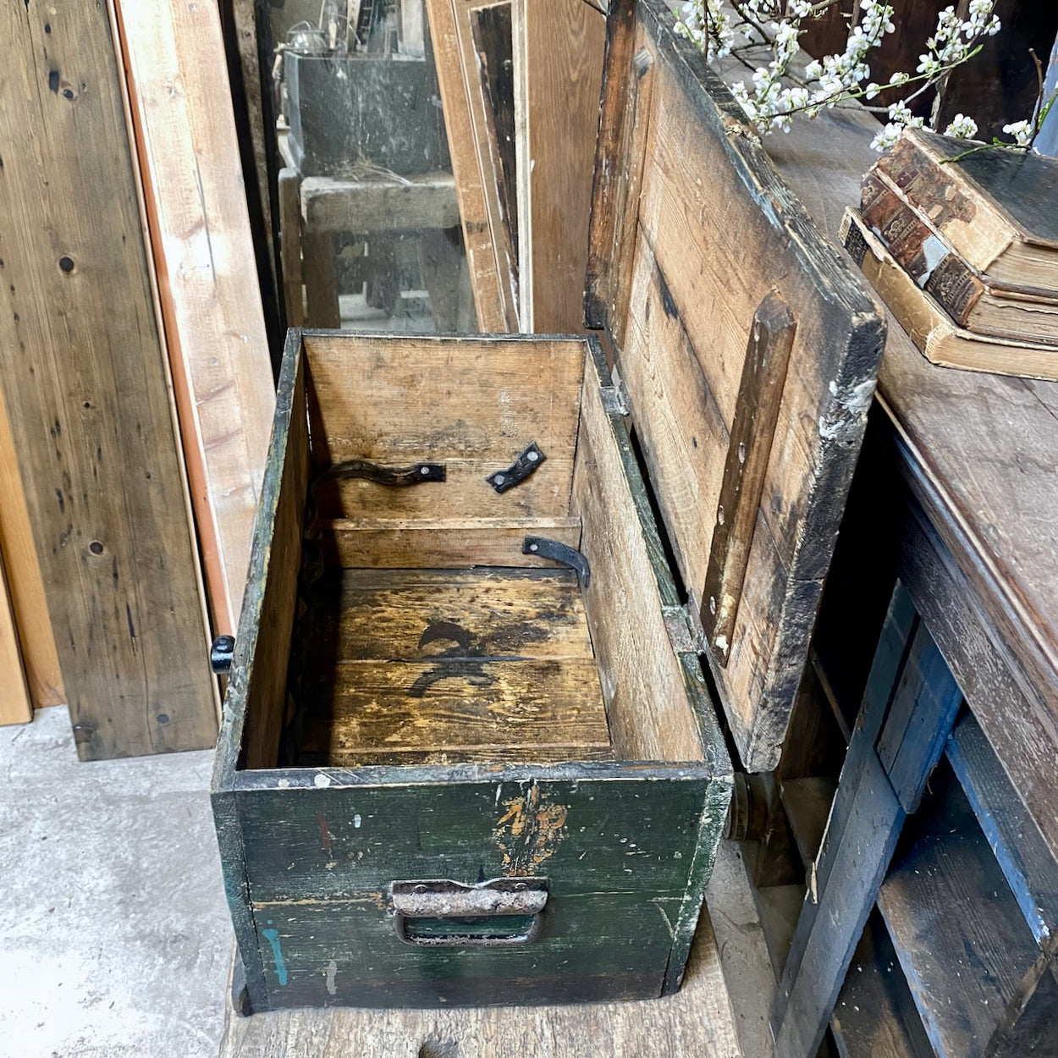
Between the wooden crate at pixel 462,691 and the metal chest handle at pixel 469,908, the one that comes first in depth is the metal chest handle.
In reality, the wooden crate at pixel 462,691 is 47.3 centimetres wide.
